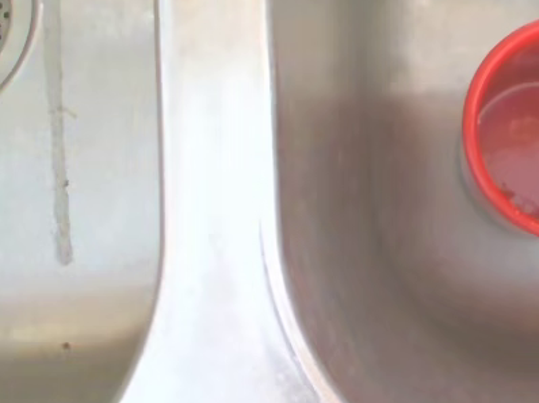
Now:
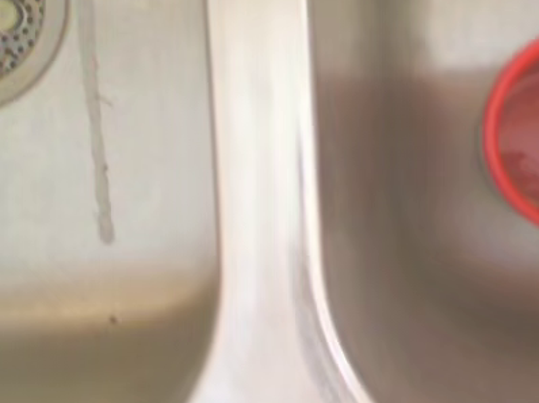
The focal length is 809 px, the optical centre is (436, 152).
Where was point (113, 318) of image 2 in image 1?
[66, 343]
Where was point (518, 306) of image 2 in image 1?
[503, 329]
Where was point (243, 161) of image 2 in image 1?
[191, 112]
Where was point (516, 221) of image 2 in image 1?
[501, 238]
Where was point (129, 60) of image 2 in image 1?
[95, 70]
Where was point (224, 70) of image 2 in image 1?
[173, 14]
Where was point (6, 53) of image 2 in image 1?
out of view
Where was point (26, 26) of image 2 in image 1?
out of view
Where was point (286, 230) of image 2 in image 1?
[238, 188]
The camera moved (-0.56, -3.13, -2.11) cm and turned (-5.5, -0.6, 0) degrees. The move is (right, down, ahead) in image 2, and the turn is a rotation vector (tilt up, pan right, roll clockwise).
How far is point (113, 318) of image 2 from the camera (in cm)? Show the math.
Match in image 1: (66, 343)
Lens distortion: small
Corrected for the turn = (66, 343) rotated by (5.5, 0.6, 0) degrees = (83, 262)
Disparity in y = 262 − 318 = -56 px
Pixels from centre = 262 − 152 = 110 px
Depth = (focal length × move down − pixels from centre × move ahead) ÷ disparity = (809 × (-3.13) − 110 × (-2.11)) ÷ (-56) = (-2532.17 − (-232.1)) ÷ (-56) = -2300.07 ÷ (-56) = 41.1 cm
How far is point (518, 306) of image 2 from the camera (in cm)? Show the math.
Match in image 1: (503, 329)
Lens distortion: small
Corrected for the turn = (503, 329) rotated by (5.5, 0.6, 0) degrees = (510, 249)
Disparity in y = 249 − 306 = -57 px
Pixels from centre = 249 − 152 = 97 px
Depth = (focal length × move down − pixels from centre × move ahead) ÷ disparity = (809 × (-3.13) − 97 × (-2.11)) ÷ (-57) = (-2532.17 − (-204.67)) ÷ (-57) = -2327.5 ÷ (-57) = 40.8 cm
